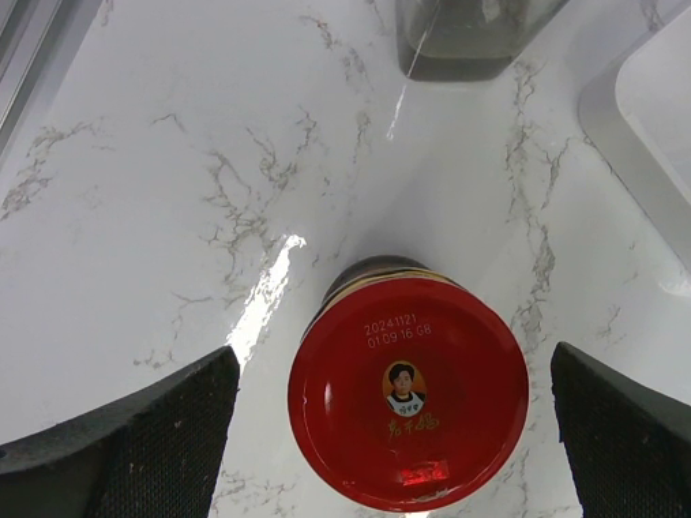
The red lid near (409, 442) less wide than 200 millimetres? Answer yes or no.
yes
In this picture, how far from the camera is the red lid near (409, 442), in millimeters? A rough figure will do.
144 millimetres
